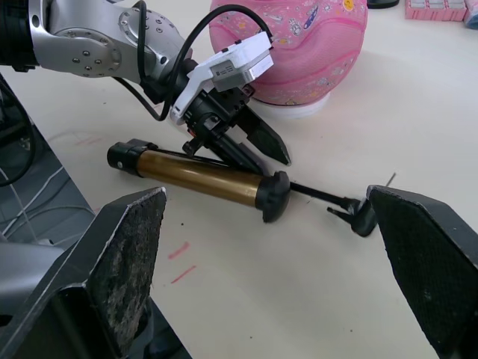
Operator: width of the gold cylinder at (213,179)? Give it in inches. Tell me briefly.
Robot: A grasp on the gold cylinder at (213,179) requires a jaw opening of about 1.0 in.
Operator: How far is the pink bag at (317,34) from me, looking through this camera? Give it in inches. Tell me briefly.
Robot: The camera is separated from the pink bag at (317,34) by 10.6 in.
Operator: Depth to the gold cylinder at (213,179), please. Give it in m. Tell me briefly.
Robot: From the viewpoint of this photo, the gold cylinder at (213,179) is 0.261 m away.
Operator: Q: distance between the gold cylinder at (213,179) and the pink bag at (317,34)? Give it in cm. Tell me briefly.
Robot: Straight-line distance, the gold cylinder at (213,179) to the pink bag at (317,34): 16.5 cm.
